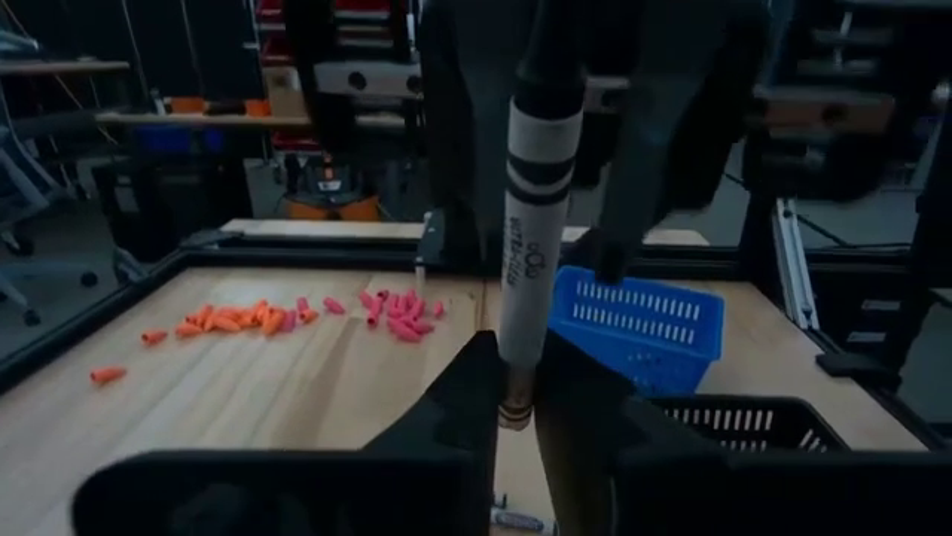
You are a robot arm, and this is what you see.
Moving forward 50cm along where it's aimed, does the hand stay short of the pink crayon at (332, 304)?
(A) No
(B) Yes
(A) No

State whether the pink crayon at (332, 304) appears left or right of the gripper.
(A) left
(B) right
(A) left

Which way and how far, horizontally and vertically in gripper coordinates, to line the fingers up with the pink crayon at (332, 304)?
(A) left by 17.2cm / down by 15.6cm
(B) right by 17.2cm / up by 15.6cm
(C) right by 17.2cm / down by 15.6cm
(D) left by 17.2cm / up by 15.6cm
(A) left by 17.2cm / down by 15.6cm

